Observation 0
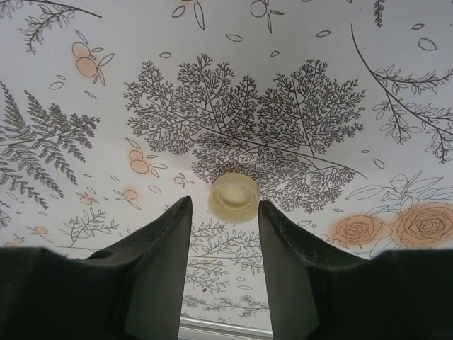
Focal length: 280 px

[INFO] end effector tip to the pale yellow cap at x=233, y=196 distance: 0.6 in
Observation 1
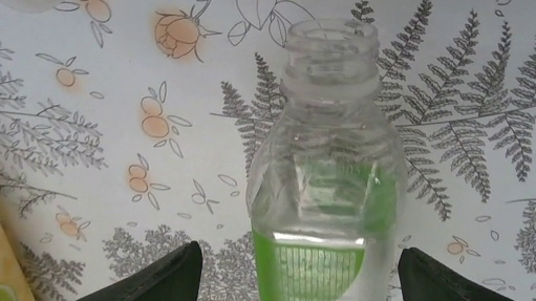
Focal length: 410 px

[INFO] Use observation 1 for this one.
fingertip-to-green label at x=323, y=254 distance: 0.4 in
